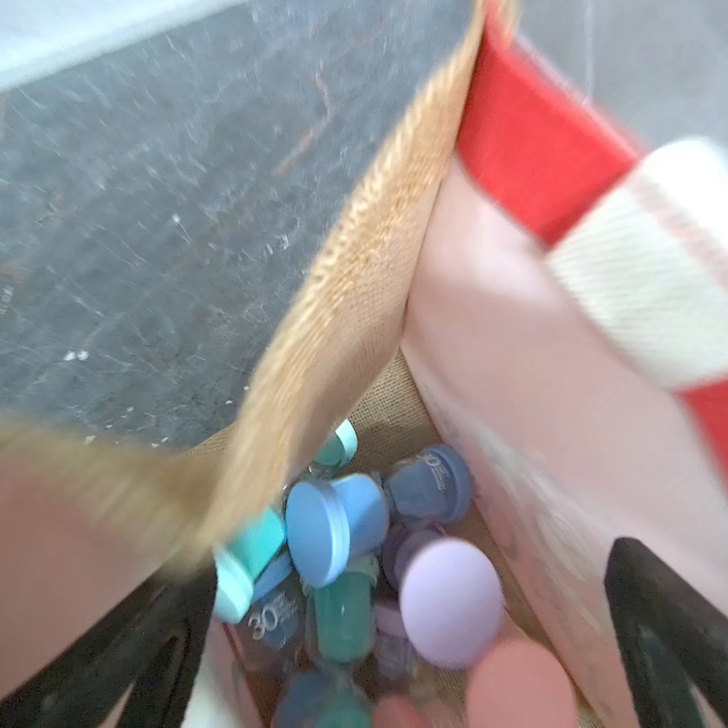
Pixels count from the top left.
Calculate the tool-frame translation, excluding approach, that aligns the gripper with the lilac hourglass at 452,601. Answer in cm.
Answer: 1.7 centimetres right / 8.6 centimetres down.
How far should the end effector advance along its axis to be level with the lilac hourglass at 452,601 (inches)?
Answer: 1.9 inches.
